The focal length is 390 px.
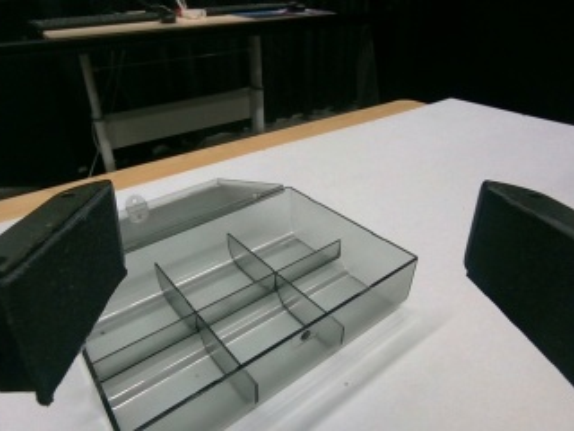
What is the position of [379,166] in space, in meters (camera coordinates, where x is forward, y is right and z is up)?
(0.467, 0.109, 0.058)

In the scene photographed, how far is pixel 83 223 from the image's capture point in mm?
74

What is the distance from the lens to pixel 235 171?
1.513 ft

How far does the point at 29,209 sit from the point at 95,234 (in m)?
0.418

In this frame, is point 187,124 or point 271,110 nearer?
point 187,124

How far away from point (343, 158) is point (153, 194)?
0.231 metres

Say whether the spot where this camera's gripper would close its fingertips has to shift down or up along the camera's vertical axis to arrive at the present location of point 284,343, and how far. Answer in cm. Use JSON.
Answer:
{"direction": "down", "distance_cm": 6.5}

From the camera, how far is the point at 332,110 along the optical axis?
2.803 m

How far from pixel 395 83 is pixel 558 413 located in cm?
142.8

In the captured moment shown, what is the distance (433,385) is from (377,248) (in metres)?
0.087

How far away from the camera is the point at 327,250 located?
284 mm

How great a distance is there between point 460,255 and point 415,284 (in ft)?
0.185

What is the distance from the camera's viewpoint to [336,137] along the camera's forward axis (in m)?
0.555

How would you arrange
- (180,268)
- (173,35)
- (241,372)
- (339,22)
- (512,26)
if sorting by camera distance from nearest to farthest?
(241,372) < (180,268) < (512,26) < (173,35) < (339,22)

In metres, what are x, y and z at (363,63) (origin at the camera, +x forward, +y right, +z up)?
(1.657, 0.320, 0.640)

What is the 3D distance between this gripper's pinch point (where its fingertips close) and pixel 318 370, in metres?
0.151

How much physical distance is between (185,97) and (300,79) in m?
0.811

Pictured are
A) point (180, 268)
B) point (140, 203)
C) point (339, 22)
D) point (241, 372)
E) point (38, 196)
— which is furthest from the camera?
point (339, 22)

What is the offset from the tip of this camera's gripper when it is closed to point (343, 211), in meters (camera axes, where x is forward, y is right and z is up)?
(0.271, 0.055, 0.000)

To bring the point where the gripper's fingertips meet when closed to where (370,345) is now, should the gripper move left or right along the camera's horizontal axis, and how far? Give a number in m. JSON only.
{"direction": "right", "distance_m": 0.051}

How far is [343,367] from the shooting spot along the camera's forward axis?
0.226 meters

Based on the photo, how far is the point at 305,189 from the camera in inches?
16.52

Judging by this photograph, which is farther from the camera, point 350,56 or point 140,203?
point 350,56

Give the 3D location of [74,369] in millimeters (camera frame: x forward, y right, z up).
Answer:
(222, -125, -91)

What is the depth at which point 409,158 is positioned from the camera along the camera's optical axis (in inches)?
19.02

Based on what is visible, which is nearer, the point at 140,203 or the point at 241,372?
the point at 241,372

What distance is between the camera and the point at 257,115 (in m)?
1.981
